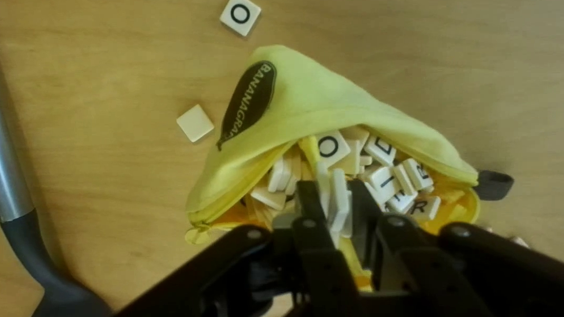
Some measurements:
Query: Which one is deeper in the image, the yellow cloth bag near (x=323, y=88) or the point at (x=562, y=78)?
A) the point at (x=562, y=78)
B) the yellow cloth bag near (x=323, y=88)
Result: A
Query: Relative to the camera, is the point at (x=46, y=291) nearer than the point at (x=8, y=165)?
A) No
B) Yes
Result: A
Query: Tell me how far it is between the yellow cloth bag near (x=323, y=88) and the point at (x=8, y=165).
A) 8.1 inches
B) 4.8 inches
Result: A
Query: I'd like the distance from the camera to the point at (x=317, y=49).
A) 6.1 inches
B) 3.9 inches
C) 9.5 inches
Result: C
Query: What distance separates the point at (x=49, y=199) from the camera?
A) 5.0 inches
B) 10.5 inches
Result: B
